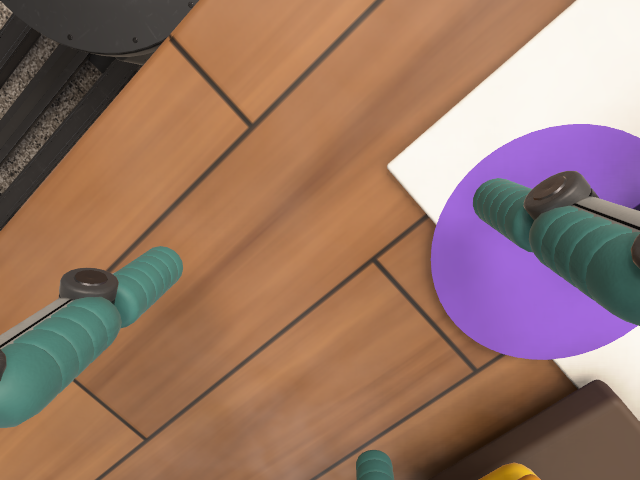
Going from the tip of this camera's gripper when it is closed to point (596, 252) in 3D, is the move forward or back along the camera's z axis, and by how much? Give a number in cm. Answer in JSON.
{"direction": "back", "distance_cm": 8.7}

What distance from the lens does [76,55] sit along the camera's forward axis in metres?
0.871

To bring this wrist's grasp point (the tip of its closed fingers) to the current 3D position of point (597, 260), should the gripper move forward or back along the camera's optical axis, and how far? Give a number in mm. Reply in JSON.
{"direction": "back", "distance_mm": 88}

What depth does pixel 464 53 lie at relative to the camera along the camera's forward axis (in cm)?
16.4

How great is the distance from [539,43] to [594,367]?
0.151m

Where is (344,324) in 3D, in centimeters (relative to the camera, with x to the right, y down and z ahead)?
(1.2, 4.2, 20.4)

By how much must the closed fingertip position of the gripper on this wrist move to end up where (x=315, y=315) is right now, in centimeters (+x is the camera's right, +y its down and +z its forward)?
(-1.1, 0.6, 4.0)

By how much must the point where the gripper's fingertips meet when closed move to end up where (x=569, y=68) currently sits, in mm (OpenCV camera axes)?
(89, -98, -3)

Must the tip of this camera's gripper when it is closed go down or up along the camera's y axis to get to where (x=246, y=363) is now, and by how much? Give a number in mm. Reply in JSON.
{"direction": "down", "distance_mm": 33}

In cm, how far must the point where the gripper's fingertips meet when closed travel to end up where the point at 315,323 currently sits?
4.4

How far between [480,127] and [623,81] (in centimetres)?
5.5

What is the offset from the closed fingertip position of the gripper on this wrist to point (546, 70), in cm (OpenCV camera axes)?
(8.0, -9.7, -0.2)

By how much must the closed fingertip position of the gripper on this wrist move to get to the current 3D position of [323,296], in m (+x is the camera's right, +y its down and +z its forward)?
(-0.007, -0.004, 0.036)

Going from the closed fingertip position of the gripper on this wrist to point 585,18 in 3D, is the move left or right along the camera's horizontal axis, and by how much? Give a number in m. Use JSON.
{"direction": "right", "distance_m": 0.091}

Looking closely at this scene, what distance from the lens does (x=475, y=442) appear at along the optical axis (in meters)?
0.221

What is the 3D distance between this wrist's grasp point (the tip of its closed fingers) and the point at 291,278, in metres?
0.043

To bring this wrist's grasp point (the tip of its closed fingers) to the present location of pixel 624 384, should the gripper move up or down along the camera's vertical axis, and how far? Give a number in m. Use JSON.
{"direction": "down", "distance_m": 0.039}

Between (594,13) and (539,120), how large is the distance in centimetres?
4.1

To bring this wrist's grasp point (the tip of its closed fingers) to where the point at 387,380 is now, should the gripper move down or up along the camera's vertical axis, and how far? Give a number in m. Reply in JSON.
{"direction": "down", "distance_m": 0.041}

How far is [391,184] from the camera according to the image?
7.15 inches
